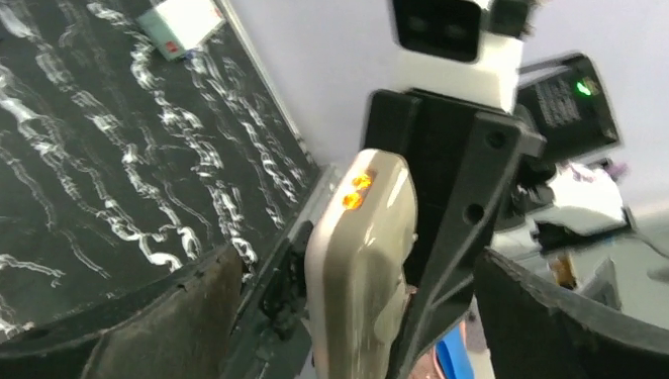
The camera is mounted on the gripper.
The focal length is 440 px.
Report the depth value at the surface at 518,354. Round it. Reply in plain English.
Answer:
I'd say 10 centimetres.
What's the camera depth reading for the surface at 321,188? Round it. Reply in plain English.
Answer:
It's roughly 80 centimetres from the lens.
The surface at 341,107 is it farther from camera than the surface at 529,313? True or false?
Answer:
True.
which one is more distant the surface at 24,266 or the surface at 526,241
Reply in plain English.
Answer:
The surface at 526,241 is the farther one.
Distance of the surface at 301,365 from the lens? Round it. Reply in plain English.
Answer:
That's 58 centimetres.
